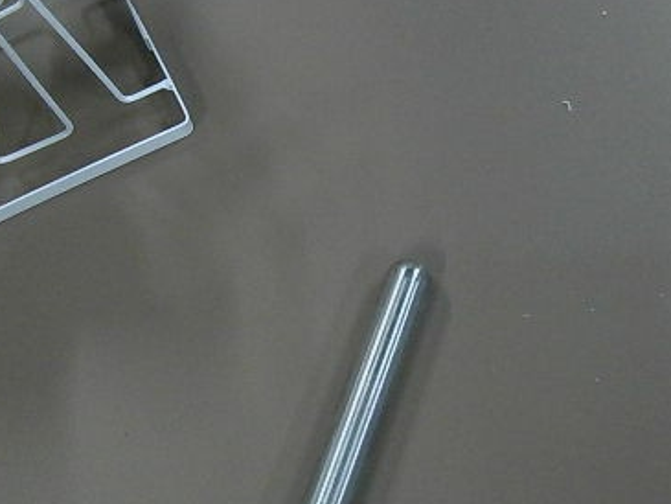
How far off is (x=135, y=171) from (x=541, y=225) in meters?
0.222

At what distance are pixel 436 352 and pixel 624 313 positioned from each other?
0.104 m

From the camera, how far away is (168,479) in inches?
16.82

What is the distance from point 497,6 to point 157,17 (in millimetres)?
195

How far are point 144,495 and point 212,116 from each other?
20.2 cm

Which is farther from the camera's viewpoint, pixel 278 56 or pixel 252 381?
pixel 278 56

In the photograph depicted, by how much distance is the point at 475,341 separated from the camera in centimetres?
44.5

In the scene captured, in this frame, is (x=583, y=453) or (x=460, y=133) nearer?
(x=583, y=453)

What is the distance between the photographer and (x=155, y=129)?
47.4 cm

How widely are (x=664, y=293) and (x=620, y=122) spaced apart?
10.0 centimetres

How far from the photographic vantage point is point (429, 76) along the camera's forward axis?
0.483 m

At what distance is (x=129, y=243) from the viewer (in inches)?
18.02

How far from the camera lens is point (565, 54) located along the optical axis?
1.597 feet

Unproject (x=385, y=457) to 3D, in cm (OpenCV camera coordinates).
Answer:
(2.5, 10.4, 43.0)

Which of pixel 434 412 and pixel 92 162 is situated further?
pixel 92 162

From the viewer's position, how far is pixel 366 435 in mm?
418

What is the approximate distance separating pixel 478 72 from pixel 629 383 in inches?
7.52

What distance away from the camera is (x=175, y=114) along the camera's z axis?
1.560ft

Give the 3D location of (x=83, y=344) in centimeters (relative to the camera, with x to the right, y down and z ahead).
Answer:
(-12.8, 4.7, 44.4)

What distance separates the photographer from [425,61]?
48.5cm

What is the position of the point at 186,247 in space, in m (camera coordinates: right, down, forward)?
(-0.078, -0.002, 0.457)
